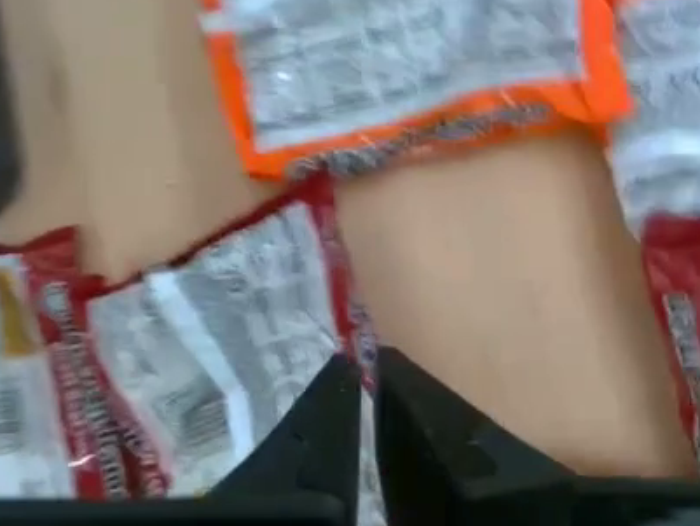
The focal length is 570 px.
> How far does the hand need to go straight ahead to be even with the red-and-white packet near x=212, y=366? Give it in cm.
8.4 cm more.
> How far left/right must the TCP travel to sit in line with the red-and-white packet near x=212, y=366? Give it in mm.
Roughly 43 mm to the left for the red-and-white packet near x=212, y=366.
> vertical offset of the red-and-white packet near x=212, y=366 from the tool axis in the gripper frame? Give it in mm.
The up/down move of the end effector in its own frame that lines it up with the red-and-white packet near x=212, y=366 is 42 mm down.
